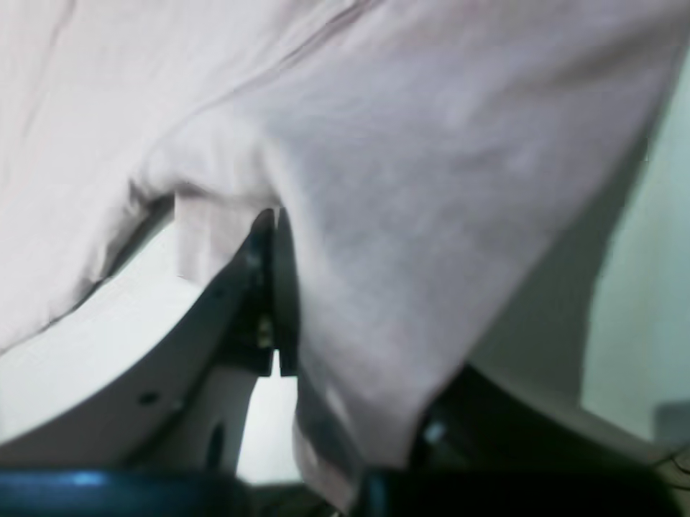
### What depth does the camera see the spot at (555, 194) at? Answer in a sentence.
Its depth is about 10.8 centimetres.

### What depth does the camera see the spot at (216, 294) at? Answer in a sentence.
Its depth is about 8.3 centimetres.

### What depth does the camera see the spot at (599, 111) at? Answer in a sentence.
Its depth is about 10.4 centimetres.

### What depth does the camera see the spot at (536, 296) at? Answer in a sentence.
Its depth is about 11.0 centimetres.

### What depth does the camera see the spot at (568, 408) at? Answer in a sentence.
Its depth is about 10.9 centimetres.

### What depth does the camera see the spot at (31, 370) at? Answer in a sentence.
Its depth is about 28.7 centimetres.

